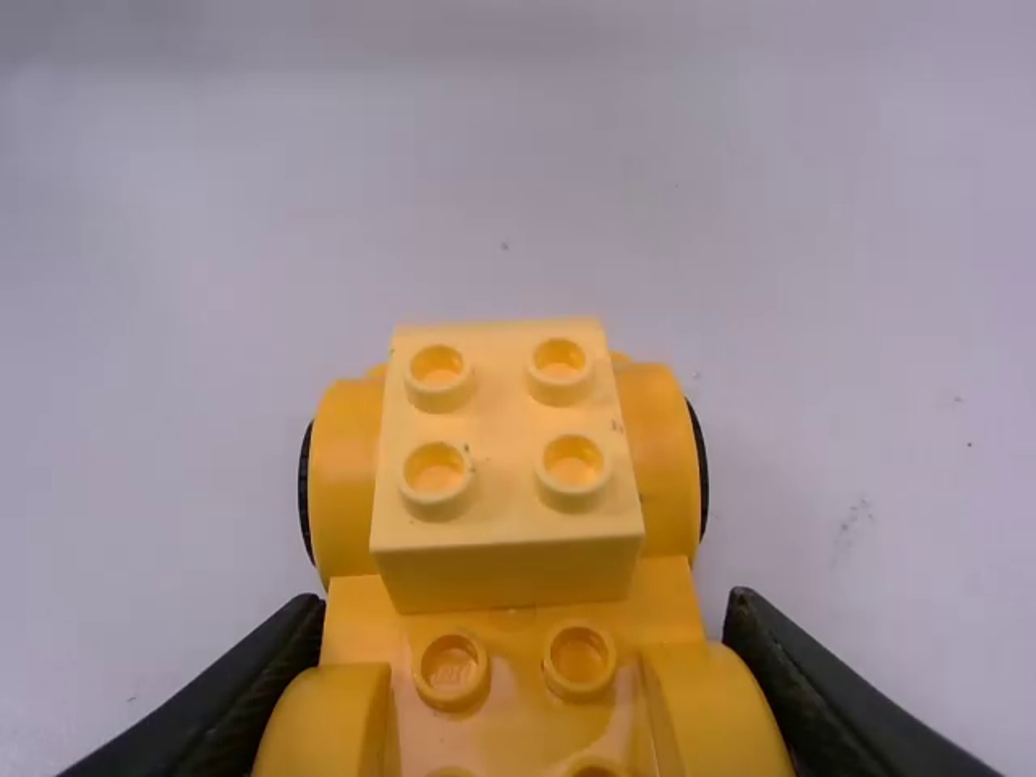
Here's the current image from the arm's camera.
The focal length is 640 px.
Input: The block near (509,505) to the black wheel near (303,457), how far?
Options: 0.9 in | 1.5 in
Output: 1.5 in
Input: Set the gripper width for the block near (509,505): how wide is it?
Options: 2.4 in | 4.6 in | 9.1 in | 1.2 in
Output: 1.2 in
Input: For the black wheel near (303,457) and the block near (509,505), whose distance to the camera is larger?
Options: the black wheel | the block
Output: the black wheel
